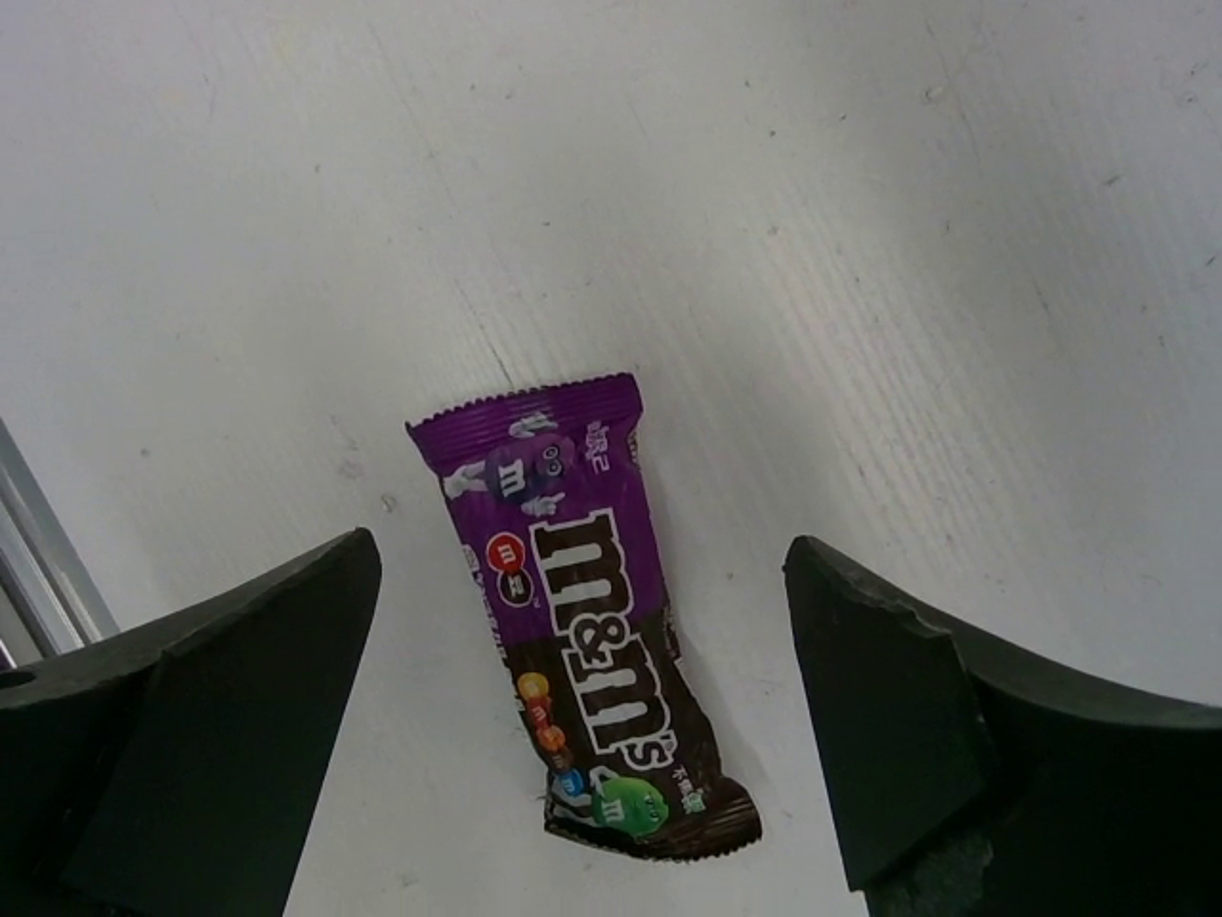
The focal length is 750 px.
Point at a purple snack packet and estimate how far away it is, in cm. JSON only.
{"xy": [537, 469], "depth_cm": 19.3}
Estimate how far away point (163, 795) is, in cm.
8.0
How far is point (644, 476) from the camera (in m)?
0.207
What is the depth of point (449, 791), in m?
0.231
